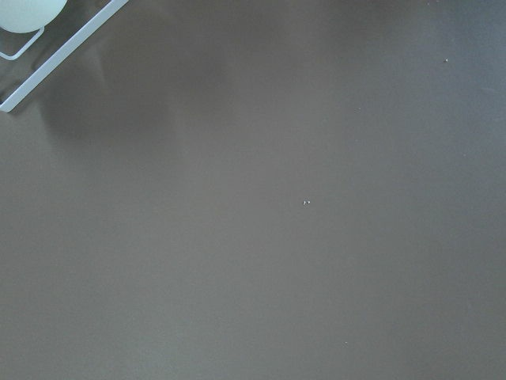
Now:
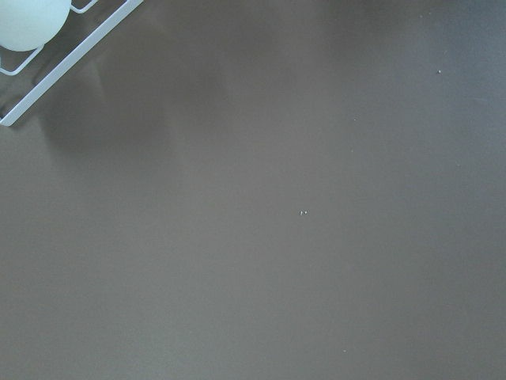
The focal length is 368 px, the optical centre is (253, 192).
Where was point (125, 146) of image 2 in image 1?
[126, 133]
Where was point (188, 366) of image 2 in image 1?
[189, 357]
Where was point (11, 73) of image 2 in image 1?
[10, 57]
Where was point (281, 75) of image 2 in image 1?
[285, 62]
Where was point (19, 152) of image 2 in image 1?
[18, 139]
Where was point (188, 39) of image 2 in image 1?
[191, 25]
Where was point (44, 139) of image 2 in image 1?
[44, 126]
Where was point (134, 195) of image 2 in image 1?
[135, 184]
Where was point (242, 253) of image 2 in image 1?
[244, 243]
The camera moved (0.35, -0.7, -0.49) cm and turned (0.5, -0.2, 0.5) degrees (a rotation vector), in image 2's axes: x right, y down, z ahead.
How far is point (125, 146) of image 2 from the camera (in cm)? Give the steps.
In image 1: (126, 133)
Lens distortion: small
Corrected for the turn = (126, 133) rotated by (-0.5, 0.2, -0.5) degrees = (127, 137)
Disparity in y = 137 - 146 = -9 px, too small to triangulate
Depth by eye ≈ 35.1 cm
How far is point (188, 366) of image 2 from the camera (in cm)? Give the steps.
In image 1: (189, 357)
Lens distortion: small
Corrected for the turn = (189, 357) rotated by (-0.5, 0.2, -0.5) degrees = (192, 361)
Disparity in y = 361 - 366 = -5 px, too small to triangulate
Depth by eye ≈ 34.8 cm
